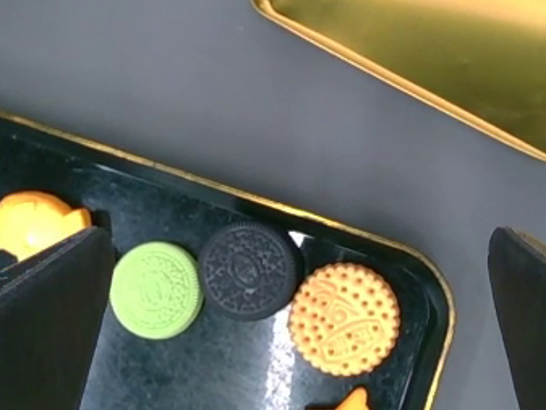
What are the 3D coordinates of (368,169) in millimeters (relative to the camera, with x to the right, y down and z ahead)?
(45, -17, 294)

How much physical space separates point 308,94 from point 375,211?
0.210 feet

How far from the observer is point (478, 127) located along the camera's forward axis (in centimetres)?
27.3

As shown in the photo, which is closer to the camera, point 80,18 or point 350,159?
point 350,159

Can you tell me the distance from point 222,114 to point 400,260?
0.110 meters

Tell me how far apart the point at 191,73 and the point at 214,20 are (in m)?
0.029

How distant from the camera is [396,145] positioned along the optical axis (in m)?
0.292

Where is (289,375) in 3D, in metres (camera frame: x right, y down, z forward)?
(0.008, 0.076, 0.294)

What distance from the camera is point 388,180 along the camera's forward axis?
292 mm

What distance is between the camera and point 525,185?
0.915ft

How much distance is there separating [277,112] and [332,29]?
48mm

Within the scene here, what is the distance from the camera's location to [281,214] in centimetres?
28.5

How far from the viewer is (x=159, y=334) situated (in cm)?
29.8

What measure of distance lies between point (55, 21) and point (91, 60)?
0.100ft

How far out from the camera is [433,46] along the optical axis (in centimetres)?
28.9

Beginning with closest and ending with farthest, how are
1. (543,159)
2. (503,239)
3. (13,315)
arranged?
(13,315)
(503,239)
(543,159)

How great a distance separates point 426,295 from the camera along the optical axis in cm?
28.2

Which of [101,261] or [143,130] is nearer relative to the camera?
[101,261]

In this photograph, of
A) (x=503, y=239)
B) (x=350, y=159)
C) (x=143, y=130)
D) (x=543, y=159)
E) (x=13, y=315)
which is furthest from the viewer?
(x=143, y=130)

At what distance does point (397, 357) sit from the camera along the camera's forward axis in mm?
284

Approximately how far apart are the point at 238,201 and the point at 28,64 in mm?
140

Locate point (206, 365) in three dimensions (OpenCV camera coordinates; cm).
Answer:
(-3.0, 7.4, 30.2)

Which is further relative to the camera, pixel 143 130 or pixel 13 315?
pixel 143 130
